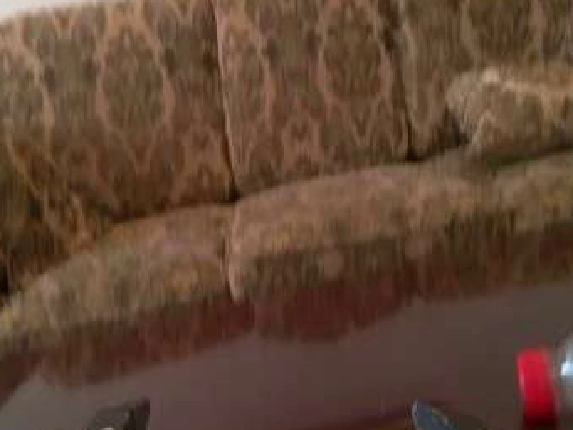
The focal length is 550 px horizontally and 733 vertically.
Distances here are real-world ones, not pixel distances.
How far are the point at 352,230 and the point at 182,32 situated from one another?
0.849m

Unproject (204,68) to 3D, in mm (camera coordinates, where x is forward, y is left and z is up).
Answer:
(1669, 255, 336)

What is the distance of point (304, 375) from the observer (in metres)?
0.515

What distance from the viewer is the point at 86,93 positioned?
1630 millimetres

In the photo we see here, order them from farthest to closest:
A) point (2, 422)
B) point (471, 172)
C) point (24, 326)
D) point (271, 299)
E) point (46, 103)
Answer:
point (46, 103) → point (471, 172) → point (24, 326) → point (271, 299) → point (2, 422)

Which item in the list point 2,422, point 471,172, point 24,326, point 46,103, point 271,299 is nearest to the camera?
point 2,422

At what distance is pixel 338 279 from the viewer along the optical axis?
0.719 metres

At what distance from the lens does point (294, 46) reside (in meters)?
1.663

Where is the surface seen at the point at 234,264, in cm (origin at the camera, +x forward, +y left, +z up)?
(110.7, 10.8, -7.6)

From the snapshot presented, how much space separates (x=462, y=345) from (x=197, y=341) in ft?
0.938

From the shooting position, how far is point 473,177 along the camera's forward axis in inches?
50.25

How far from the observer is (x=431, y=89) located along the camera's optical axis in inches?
65.46

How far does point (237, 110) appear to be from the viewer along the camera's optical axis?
1.653 m

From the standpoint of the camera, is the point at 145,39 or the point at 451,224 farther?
the point at 145,39

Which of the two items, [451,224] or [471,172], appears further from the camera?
[471,172]

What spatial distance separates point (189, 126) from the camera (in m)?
1.644

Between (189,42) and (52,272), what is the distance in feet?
2.352

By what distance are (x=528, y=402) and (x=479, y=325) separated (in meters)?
0.150

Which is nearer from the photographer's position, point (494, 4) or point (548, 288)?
point (548, 288)

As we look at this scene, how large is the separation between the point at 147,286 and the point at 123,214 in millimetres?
554

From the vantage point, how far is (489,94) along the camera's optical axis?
1397mm

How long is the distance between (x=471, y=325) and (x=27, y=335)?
0.877 metres

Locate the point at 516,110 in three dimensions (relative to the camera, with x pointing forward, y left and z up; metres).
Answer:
(1.317, -0.532, 0.182)
